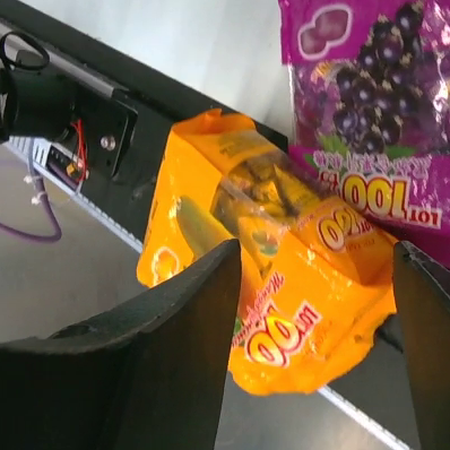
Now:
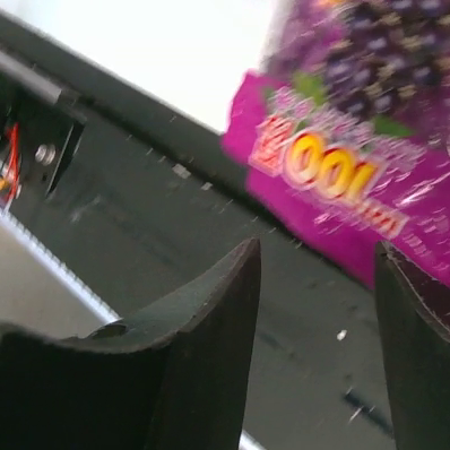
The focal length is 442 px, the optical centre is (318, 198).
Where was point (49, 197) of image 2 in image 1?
[113, 178]
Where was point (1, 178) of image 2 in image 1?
[72, 164]
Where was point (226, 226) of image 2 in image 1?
hidden
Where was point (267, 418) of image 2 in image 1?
hidden
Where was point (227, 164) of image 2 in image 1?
hidden
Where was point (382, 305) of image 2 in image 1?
on the gripper
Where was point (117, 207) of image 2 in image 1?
hidden
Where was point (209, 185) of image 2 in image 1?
hidden
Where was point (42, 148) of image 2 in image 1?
[105, 137]
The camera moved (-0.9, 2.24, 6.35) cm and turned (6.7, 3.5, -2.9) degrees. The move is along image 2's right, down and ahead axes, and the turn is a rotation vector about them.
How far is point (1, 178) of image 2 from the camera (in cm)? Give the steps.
Match in image 1: (72, 164)
Lens distortion: small
Without the rotation = (72, 164) rotated by (-6.7, -3.5, 2.9) degrees = (37, 202)
Disparity in x = 37 - 1 = 36 px
Pixels from centre = 37 - 318 = -281 px
Depth = (focal length · move right - pixels from centre · move ahead) / disparity = (442 · (-0.9) - (-281) · 6.35) / 36 = (-397.8 - (-1784.35)) / 36 = 1386.55 / 36 = 38.5 cm
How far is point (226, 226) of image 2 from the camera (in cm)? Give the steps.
Match in image 1: hidden, so can't triangulate
Depth ≈ 28.6 cm
